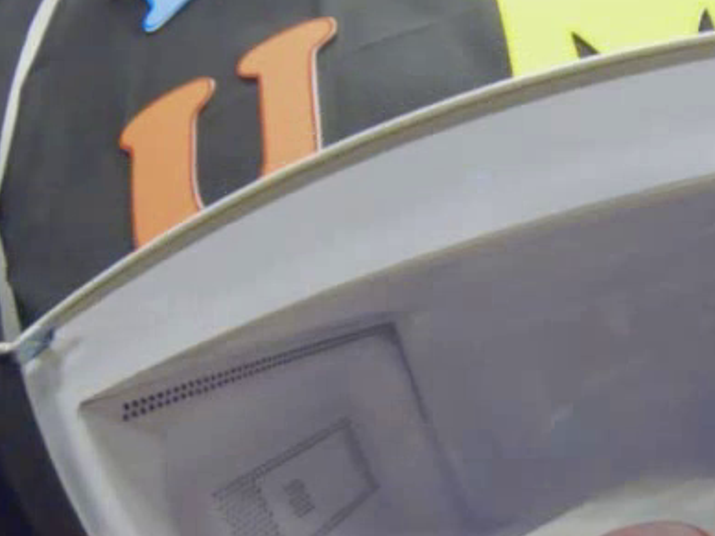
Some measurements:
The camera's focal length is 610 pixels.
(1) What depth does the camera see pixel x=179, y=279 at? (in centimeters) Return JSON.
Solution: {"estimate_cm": 15.3}
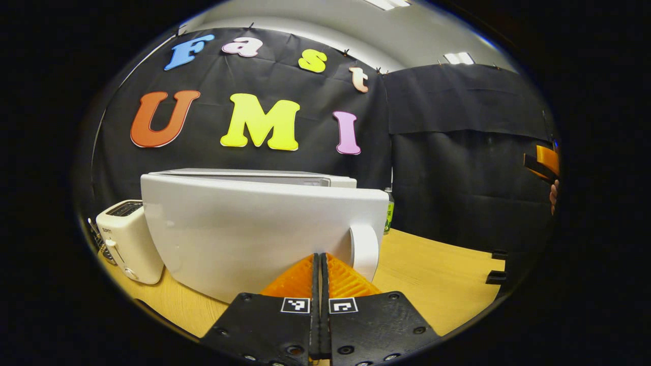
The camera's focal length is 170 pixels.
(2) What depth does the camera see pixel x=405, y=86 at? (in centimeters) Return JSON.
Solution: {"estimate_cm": 92.0}
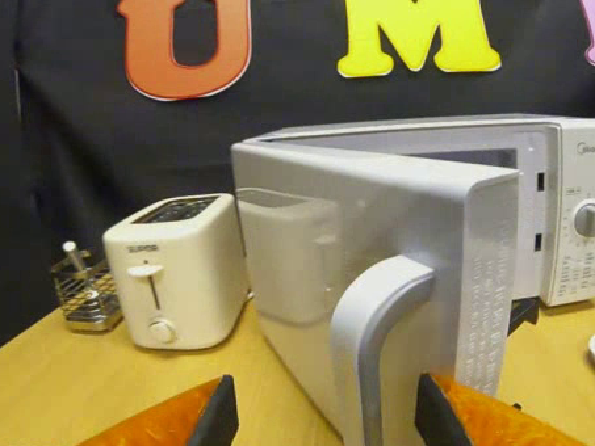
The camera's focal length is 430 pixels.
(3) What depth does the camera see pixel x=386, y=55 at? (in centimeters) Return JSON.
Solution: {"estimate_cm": 75.2}
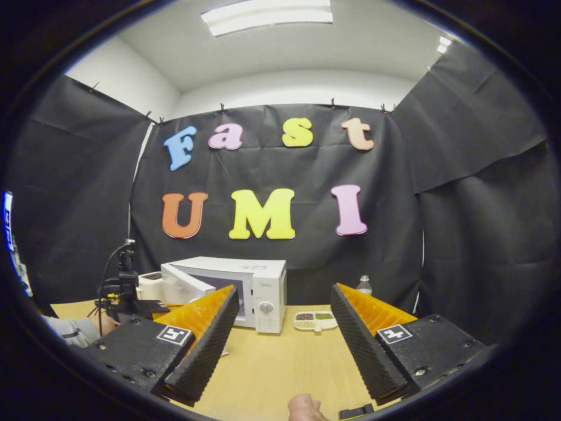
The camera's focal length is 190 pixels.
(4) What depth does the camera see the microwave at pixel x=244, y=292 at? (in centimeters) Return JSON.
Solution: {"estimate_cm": 52.7}
